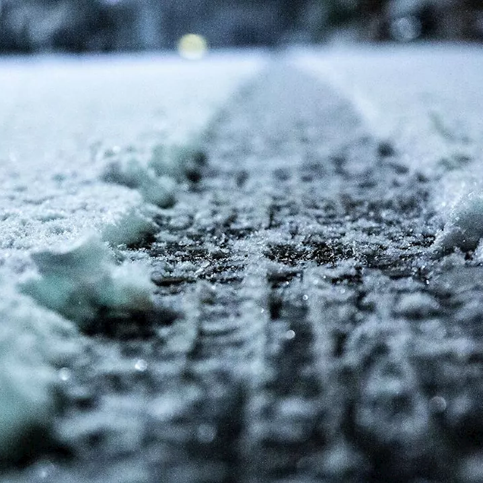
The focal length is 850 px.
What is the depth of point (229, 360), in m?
0.387
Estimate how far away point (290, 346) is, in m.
0.400
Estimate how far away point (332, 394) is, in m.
0.360
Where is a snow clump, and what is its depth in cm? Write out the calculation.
Location: (90, 285)
Opposite edges: (24, 282), (150, 295)
Size in pixels = √((150 − 24)² + (295 − 282)²) = 127 px
Actual size ≈ 6.5 cm
Distance from the camera = focal length × actual size / size in pixels = 850 × 6.5 / 127 = 43.5 cm
